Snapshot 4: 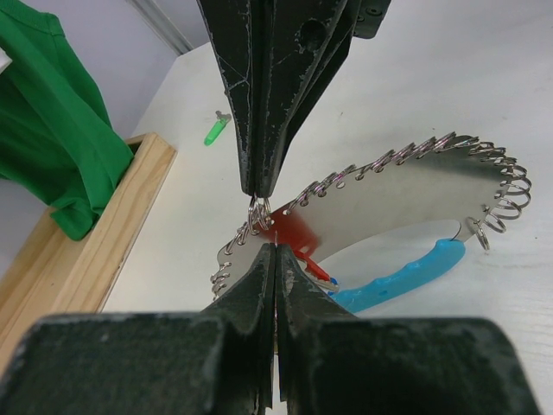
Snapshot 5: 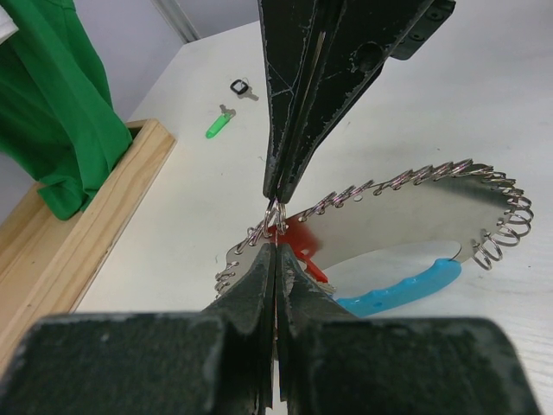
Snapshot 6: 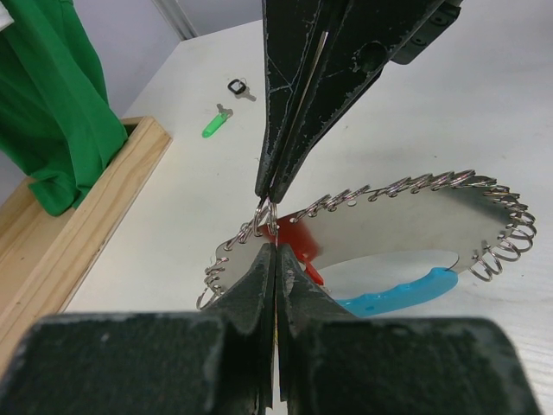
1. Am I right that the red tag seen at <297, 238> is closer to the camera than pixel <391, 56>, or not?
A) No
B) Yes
A
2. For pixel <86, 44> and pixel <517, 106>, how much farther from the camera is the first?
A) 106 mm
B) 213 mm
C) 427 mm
A
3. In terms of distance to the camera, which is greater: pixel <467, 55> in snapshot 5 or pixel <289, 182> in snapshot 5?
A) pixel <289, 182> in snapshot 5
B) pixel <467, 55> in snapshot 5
B
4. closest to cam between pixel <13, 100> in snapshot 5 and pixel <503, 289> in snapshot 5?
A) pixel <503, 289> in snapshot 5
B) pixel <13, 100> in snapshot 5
A
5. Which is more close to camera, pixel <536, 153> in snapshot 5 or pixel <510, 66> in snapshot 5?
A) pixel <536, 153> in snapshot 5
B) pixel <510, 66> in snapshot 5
A
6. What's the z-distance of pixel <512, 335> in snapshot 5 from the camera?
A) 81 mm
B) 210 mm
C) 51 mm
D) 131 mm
B
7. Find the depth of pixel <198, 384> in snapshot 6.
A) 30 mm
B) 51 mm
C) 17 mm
A
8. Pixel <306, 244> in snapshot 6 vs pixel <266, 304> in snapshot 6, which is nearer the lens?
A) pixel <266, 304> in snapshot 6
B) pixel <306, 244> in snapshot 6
A
